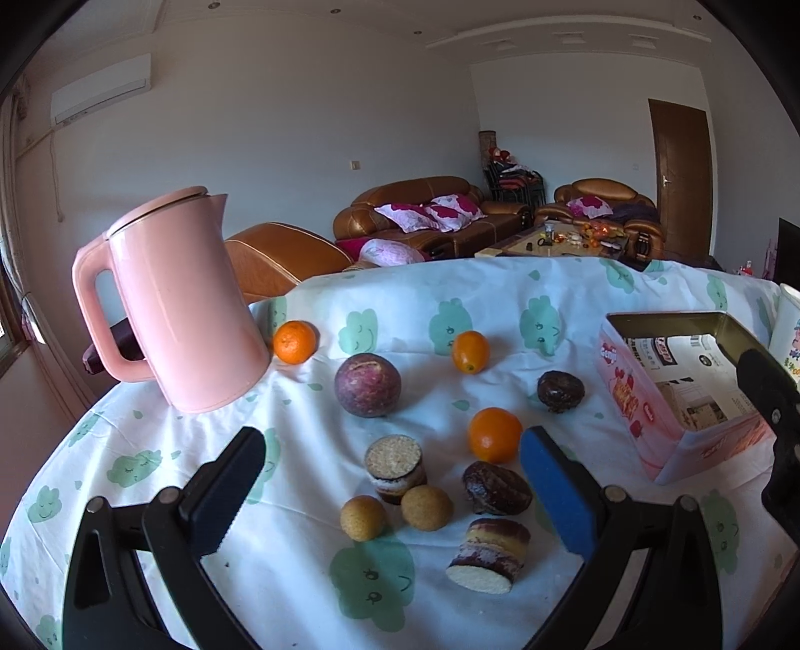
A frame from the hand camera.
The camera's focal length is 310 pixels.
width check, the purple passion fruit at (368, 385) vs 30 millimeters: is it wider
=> Yes
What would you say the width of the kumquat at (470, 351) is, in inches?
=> 1.3 inches, roughly.
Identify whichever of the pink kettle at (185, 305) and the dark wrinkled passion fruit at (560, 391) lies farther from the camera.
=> The pink kettle is the farther one.
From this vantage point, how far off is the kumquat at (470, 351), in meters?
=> Around 0.254 meters.
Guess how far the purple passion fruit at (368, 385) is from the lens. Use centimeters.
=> Roughly 21.1 centimeters.
